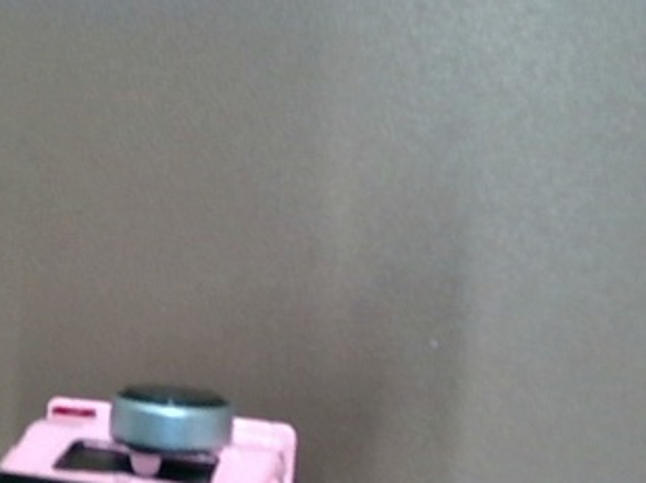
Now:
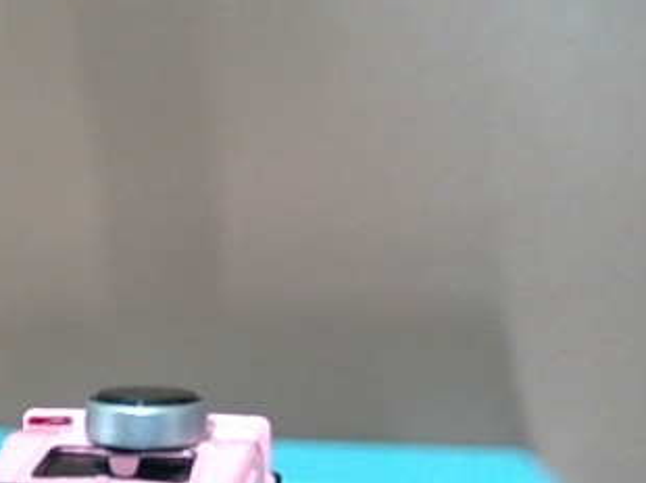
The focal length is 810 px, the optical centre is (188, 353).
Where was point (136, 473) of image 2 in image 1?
moved
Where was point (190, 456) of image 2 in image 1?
moved
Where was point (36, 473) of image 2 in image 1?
moved
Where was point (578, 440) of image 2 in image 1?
out of view
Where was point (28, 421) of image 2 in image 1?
moved
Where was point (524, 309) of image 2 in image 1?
out of view
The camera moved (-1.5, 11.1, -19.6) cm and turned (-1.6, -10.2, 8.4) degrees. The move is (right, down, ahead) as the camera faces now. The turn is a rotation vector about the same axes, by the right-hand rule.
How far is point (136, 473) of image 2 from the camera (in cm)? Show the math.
Match in image 1: it moved, so can't triangulate
Estimated depth ~ 12.8 cm
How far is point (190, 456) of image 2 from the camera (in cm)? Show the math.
Match in image 1: it moved, so can't triangulate
Estimated depth ~ 13.4 cm
